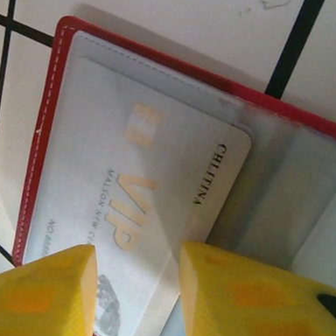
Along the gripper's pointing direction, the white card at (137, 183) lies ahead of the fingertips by 1.1 centimetres.
